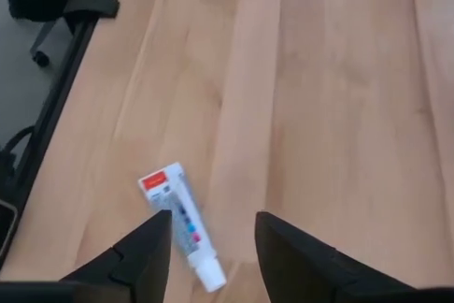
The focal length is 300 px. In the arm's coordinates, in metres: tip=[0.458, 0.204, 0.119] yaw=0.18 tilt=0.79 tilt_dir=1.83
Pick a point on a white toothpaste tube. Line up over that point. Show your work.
White toothpaste tube: at (183, 225)
Where the gripper would land: (217, 263)
Gap right in the image ≈ -0.023 m
Gap up in the image ≈ 0.025 m
Image right, in the arm's axes = (cos(yaw), sin(yaw)) = (cos(0.18), sin(0.18)) = (0.984, 0.179)
Image up, in the arm's axes = (-sin(yaw), cos(yaw)) = (-0.179, 0.984)
Move = gap right × image right + gap up × image up = -0.023 × (0.984, 0.179) + 0.025 × (-0.179, 0.984) = (-0.027, 0.020) m
Target = tip + move = (0.458, 0.204) + (-0.027, 0.020) = (0.431, 0.224) m
Length of the move = √((-0.027)² + 0.020²) = 0.034 m
Lined up before the move (within 0.02 m)? 0.034 ≥ 0.02, so no
